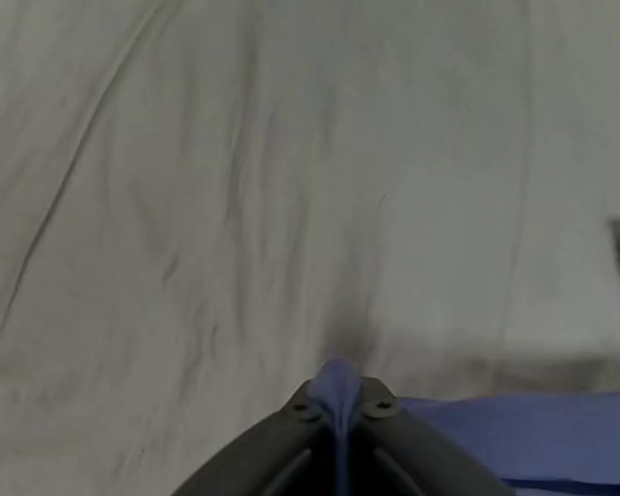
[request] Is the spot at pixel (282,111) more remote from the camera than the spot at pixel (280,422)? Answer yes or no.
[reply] yes
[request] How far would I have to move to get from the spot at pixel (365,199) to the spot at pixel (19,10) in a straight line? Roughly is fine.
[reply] 0.36 m
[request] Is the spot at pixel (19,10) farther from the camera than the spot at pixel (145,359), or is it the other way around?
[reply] the spot at pixel (19,10)
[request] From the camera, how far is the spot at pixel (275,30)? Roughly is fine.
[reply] 0.26 m
